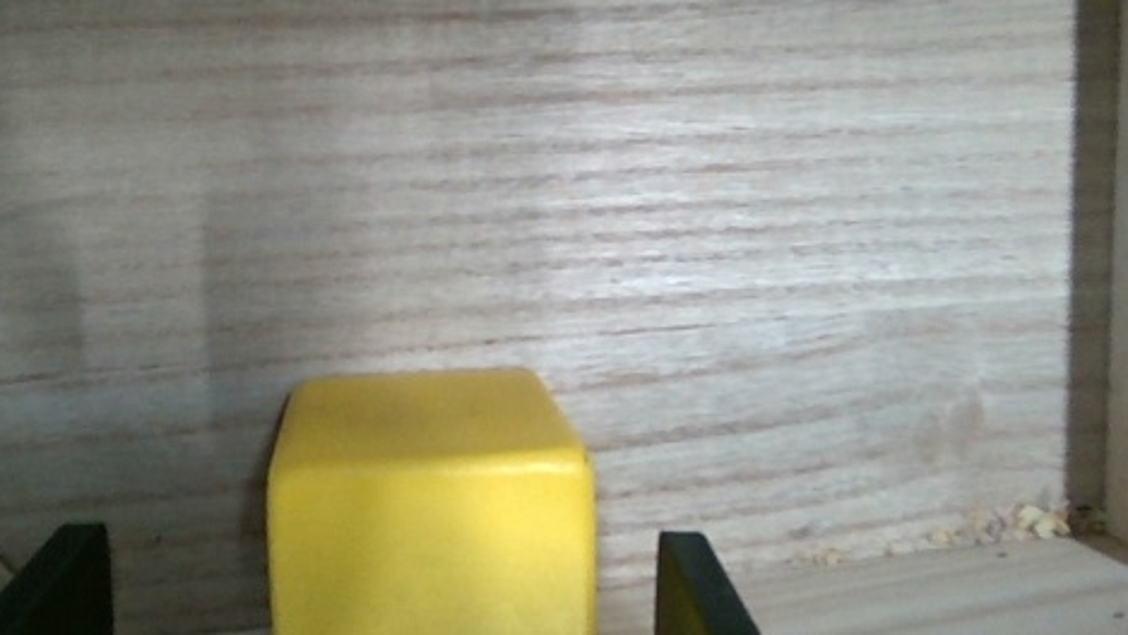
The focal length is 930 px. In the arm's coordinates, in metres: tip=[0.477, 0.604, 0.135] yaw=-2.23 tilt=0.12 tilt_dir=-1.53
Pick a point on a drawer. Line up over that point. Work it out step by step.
Drawer: at (400, 66)
Going straight down, the gripper lands at: (392, 554)
Gap right in the image ≈ 0.003 m
Gap up in the image ≈ 0.088 m
Image right, in the arm's axes = (cos(yaw), sin(yaw)) = (cos(-2.23), sin(-2.23)) = (-0.612, -0.790)
Image up, in the arm's axes = (-sin(yaw), cos(yaw)) = (0.790, -0.612)
Move = gap right × image right + gap up × image up = 0.003 × (-0.612, -0.790) + 0.088 × (0.790, -0.612) = (0.068, -0.056) m
Goal = tip + move = (0.477, 0.604) + (0.068, -0.056) = (0.545, 0.548) m
Length of the move = √(0.068² + (-0.056)²) = 0.088 m
Lined up to begin with (within 0.02 m)? 0.088 ≥ 0.02, so no
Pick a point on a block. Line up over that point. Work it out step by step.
Block: at (431, 561)
Going straight down, the gripper lands at: (392, 554)
Gap right in the image ≈ 0.005 m
Gap up in the image ≈ 0.009 m
Image right, in the arm's axes = (cos(yaw), sin(yaw)) = (cos(-2.23), sin(-2.23)) = (-0.612, -0.790)
Image up, in the arm's axes = (-sin(yaw), cos(yaw)) = (0.790, -0.612)
Move = gap right × image right + gap up × image up = 0.005 × (-0.612, -0.790) + 0.009 × (0.790, -0.612) = (0.004, -0.009) m
Goal = tip + move = (0.477, 0.604) + (0.004, -0.009) = (0.481, 0.595) m
Length of the move = √(0.004² + (-0.009)²) = 0.010 m
Lined up to begin with (within 0.02 m)? 0.010 < 0.02, so yes
